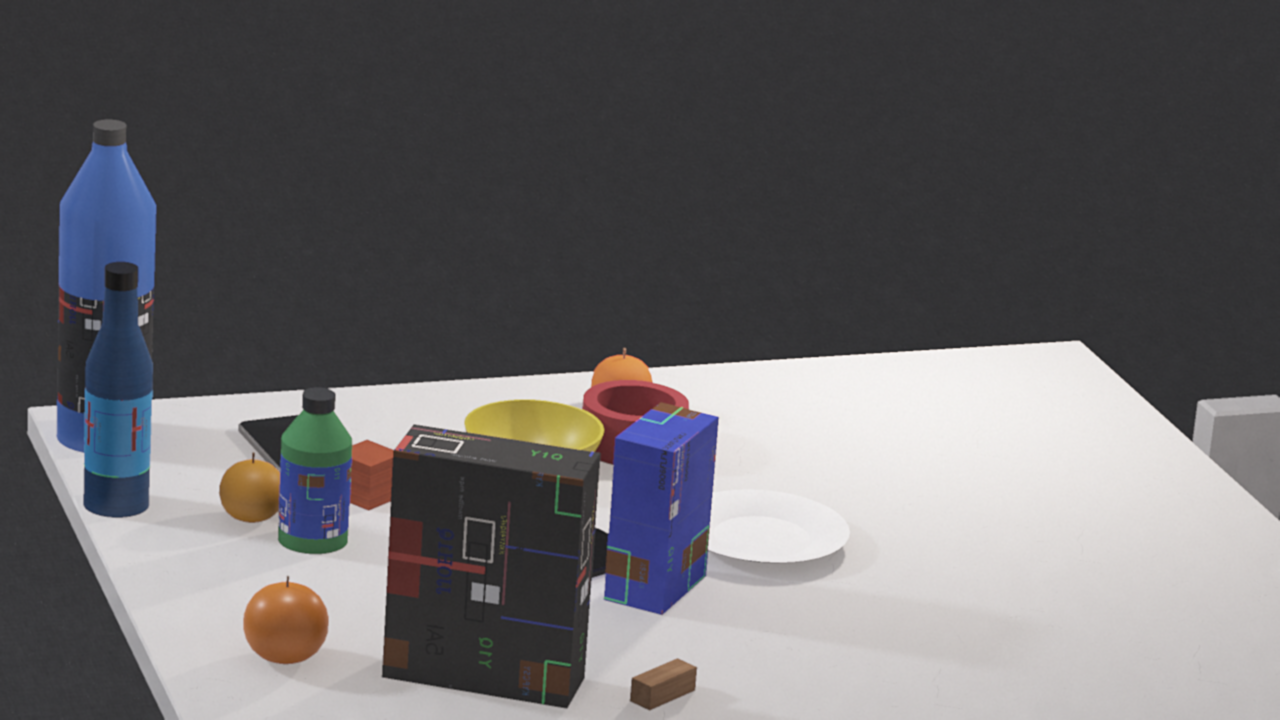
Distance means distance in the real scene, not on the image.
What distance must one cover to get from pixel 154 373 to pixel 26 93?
1339mm

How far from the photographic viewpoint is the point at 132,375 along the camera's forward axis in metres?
3.633

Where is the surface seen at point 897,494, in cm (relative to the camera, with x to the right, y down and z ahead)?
(24.4, 12.7, 385.2)

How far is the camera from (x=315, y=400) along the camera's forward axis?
11.811 ft

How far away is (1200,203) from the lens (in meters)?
7.291

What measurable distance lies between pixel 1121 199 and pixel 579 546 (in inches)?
160.32

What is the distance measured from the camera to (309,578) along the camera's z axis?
3591mm

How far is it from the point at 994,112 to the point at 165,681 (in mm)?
4496

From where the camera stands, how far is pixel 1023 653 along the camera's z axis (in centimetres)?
355.0

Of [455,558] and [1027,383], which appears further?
[1027,383]

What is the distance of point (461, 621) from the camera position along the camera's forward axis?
133.23 inches

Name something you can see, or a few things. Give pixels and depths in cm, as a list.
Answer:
- bottle (315, 478): 361.0 cm
- plate (773, 526): 375.4 cm

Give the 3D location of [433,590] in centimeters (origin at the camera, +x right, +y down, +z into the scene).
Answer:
(-17.1, 19.1, 338.0)

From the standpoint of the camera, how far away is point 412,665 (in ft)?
11.185

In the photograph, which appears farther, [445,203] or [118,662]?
[445,203]

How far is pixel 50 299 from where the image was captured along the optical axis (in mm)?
6477

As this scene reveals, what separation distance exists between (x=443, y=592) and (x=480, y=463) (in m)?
0.123

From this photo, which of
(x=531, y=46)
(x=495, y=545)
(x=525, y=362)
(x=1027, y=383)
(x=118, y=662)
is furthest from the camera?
(x=531, y=46)
